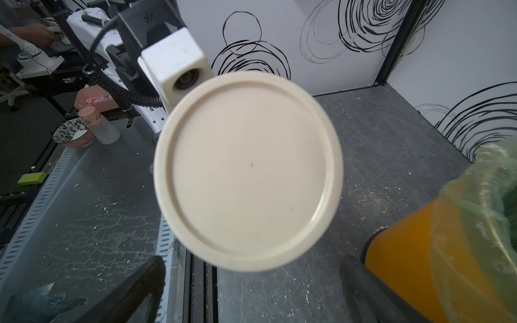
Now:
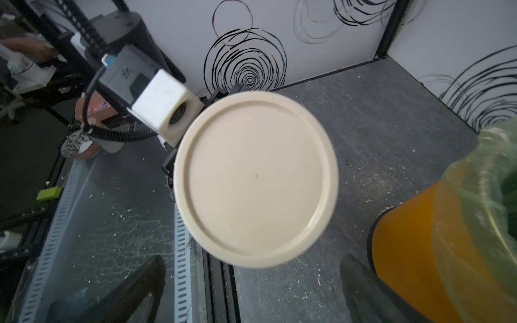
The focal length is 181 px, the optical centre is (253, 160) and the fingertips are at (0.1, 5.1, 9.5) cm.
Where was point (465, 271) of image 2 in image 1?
[465, 288]
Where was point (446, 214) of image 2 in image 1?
[445, 228]
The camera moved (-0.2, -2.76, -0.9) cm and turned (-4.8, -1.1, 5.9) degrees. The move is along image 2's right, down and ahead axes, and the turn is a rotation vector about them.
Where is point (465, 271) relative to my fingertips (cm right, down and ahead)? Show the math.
Match in image 1: (465, 288)
Lens distortion: small
Without the rotation = (465, 288) rotated by (4.8, 1.1, -5.9) degrees = (474, 248)
Parallax in y = 248 - 271 = -23 px
Pixels from centre = 248 - 160 = 88 px
Depth = (focal length * move down - pixels from centre * move ahead) / parallax = (181 * (-2.76) - 88 * (-0.9)) / (-23) = (-499.56 - (-79.2)) / (-23) = -420.36 / (-23) = 18.3 cm
Right of the camera: about 21.6 cm
Down from the camera: about 10.6 cm
Offset = (right, down, depth) - fingertips = (21.6, 10.6, 18.3) - (0.1, 5.1, 9.5) = (21.5, 5.5, 8.8) cm
Would closing now pinch that exact spot? no
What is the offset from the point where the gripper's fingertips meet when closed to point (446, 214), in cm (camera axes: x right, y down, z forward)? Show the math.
Match in image 1: (445, 228)
Lens distortion: small
Without the rotation = (445, 228) rotated by (4.8, 1.1, -5.9) degrees = (453, 192)
Parallax in y = 192 - 214 = -22 px
Pixels from centre = 192 - 160 = 32 px
Depth = (focal length * move down - pixels from centre * move ahead) / parallax = (181 * (-2.76) - 32 * (-0.9)) / (-22) = (-499.56 - (-28.8)) / (-22) = -470.76 / (-22) = 21.4 cm
Right of the camera: about 23.0 cm
Down from the camera: about 6.0 cm
Offset = (right, down, depth) - fingertips = (23.0, 6.0, 21.4) - (0.1, 5.1, 9.5) = (22.9, 0.9, 11.9) cm
Would closing now pinch that exact spot? no
